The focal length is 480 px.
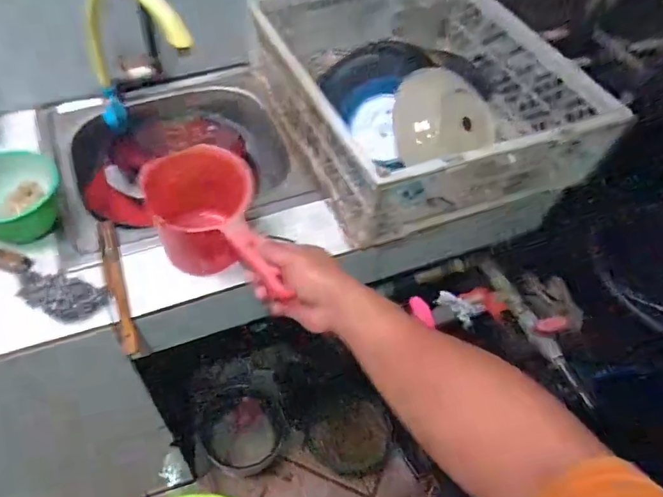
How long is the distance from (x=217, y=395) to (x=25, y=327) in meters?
0.85

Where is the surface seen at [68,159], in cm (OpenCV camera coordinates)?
(-44.6, -14.8, 77.6)

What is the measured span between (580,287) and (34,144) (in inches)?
38.73

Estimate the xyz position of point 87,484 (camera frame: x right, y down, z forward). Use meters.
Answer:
(-0.826, 0.802, 1.465)

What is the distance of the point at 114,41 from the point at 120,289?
0.47 meters

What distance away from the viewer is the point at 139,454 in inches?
61.49

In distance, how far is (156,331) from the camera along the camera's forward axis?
0.70m

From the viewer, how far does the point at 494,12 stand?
91.3 centimetres

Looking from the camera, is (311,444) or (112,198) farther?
(311,444)

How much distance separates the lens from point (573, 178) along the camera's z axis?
0.89m

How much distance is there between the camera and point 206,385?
1.43 metres

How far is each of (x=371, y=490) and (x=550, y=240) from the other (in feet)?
2.80

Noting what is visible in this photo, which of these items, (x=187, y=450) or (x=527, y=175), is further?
(x=187, y=450)

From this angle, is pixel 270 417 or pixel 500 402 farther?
pixel 270 417

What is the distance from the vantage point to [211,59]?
0.99 metres

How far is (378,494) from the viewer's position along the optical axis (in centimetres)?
133.1

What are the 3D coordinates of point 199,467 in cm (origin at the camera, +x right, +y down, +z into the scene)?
(-40.2, 66.3, 135.2)

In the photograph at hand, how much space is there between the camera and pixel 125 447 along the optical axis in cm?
155.4

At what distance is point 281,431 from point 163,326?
851 millimetres

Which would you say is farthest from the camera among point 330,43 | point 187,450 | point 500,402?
point 187,450

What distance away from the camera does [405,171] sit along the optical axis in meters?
0.66

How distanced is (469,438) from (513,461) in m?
0.03

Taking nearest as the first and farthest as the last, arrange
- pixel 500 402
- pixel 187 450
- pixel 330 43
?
pixel 500 402 → pixel 330 43 → pixel 187 450
